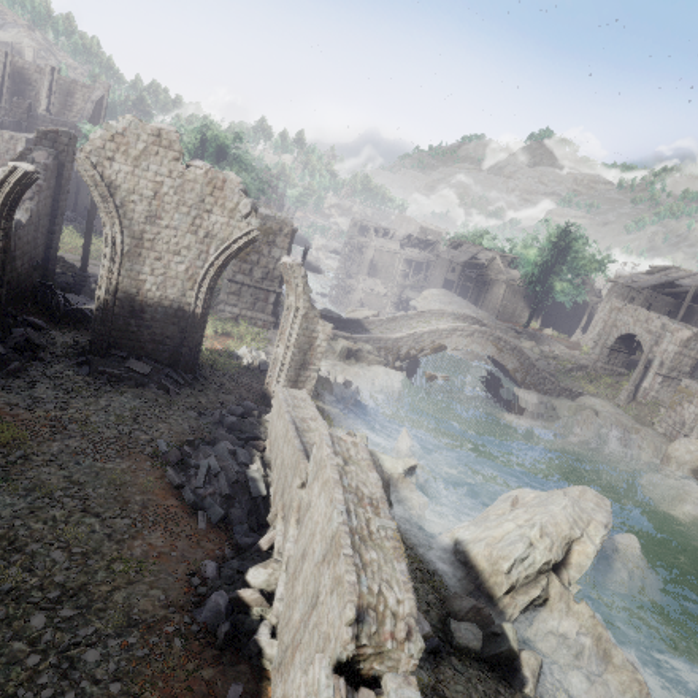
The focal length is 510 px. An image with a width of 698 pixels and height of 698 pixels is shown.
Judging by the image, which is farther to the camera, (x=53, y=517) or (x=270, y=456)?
(x=270, y=456)

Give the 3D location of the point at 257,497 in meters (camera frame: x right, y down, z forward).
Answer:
(-2.06, 3.39, 11.65)

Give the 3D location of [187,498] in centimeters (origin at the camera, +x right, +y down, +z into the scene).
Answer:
(-341, 320, 1094)

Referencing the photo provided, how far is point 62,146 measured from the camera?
2291 cm

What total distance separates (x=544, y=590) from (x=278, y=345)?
1136 cm

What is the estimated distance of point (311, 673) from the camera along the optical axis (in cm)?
469

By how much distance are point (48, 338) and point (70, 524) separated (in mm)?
11012

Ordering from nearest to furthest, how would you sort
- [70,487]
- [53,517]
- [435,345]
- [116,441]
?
[53,517] < [70,487] < [116,441] < [435,345]

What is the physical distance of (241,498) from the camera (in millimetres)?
11541

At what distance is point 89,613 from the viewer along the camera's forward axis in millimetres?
7486

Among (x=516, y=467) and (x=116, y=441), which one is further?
(x=516, y=467)

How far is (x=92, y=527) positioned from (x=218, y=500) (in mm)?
2619

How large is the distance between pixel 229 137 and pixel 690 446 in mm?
49497

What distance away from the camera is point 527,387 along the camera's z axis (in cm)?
3610

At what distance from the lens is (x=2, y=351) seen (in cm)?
1496

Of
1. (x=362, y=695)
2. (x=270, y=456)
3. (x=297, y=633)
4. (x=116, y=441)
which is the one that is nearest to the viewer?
(x=362, y=695)

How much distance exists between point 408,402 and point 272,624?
22525 millimetres

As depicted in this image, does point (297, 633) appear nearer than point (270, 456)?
Yes

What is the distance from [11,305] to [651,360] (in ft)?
132

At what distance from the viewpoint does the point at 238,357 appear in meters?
22.5

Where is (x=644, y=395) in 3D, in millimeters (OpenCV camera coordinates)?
(22314, 3538, 37380)

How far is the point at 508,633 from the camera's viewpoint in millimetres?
10532

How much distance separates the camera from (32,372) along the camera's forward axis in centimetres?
1494
